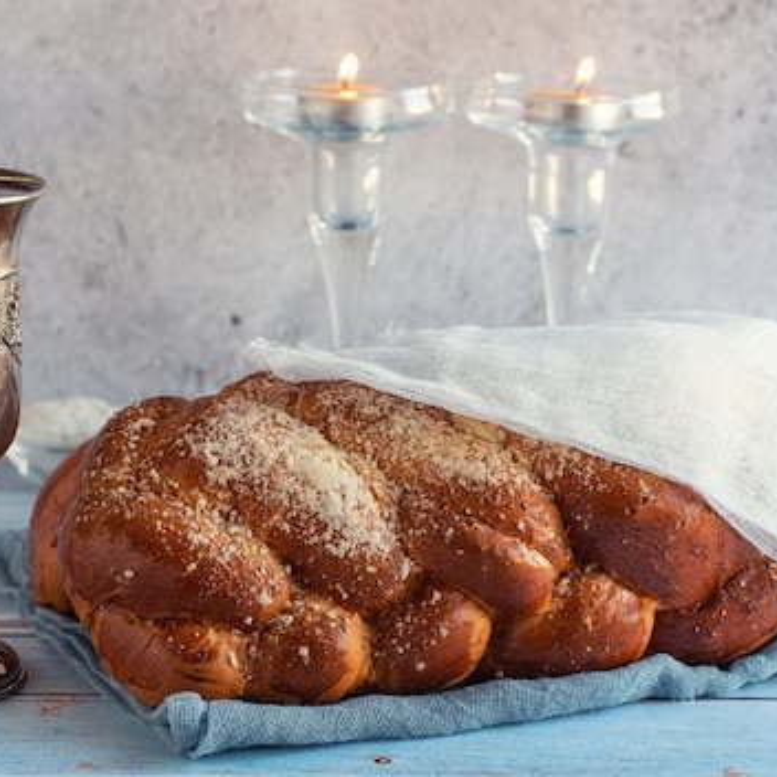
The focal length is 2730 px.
Can you tell how far pixel (667, 356) is from the camera?

roughly 90.7 cm

Which of the glass candlestick holder located at (343, 164) and the white cloth napkin located at (711, 440) is the camera farther from?

the glass candlestick holder

What distance separates the blue cloth napkin located at (453, 707) from the camera?

roughly 84.8 cm

How far off is the blue cloth napkin located at (453, 707) from the glass candlestick holder located at (343, 164)?

roughly 29.4 cm

